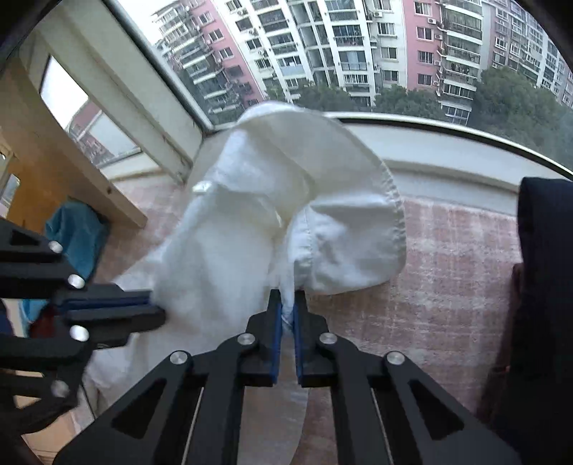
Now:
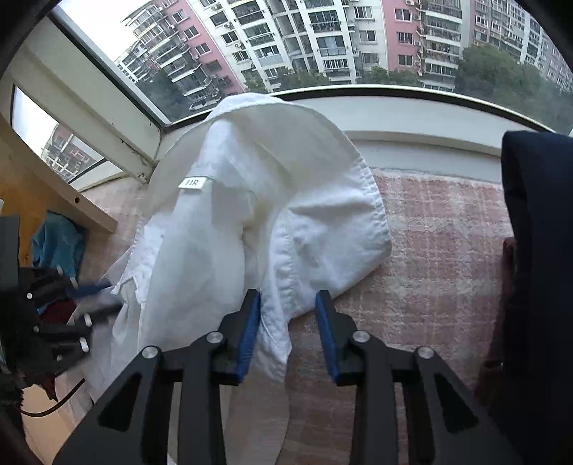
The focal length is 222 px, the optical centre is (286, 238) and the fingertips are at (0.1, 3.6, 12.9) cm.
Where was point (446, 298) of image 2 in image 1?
[464, 312]
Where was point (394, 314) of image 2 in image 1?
[422, 323]
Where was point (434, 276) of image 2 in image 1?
[455, 293]
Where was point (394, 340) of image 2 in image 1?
[420, 346]
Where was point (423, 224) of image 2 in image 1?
[449, 248]
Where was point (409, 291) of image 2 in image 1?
[435, 304]
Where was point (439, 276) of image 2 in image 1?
[459, 293]
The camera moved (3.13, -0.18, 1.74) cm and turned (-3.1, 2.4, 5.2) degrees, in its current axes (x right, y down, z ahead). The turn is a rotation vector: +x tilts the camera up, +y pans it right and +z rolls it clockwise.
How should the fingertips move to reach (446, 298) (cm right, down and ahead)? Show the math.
Match in image 1: (464, 312)
Lens distortion: too large to triangulate
Estimated depth ≈ 11.6 cm
Right of the camera ≈ 10.7 cm
Down from the camera ≈ 4.0 cm
From the fingertips = (right, down, depth) - fingertips = (10.7, 4.0, 11.6) - (0.1, 3.6, 12.9) = (10.6, 0.4, -1.3) cm
Between the fingers? no
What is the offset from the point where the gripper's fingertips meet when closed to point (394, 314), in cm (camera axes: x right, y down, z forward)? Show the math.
Match in image 1: (422, 323)
Lens distortion: too large to triangulate
Estimated depth ≈ 12.6 cm
Right of the camera ≈ 7.0 cm
Down from the camera ≈ 4.9 cm
From the fingertips = (right, down, depth) - fingertips = (7.0, 4.9, 12.6) - (0.1, 3.6, 12.9) = (6.9, 1.3, -0.3) cm
Between the fingers? no
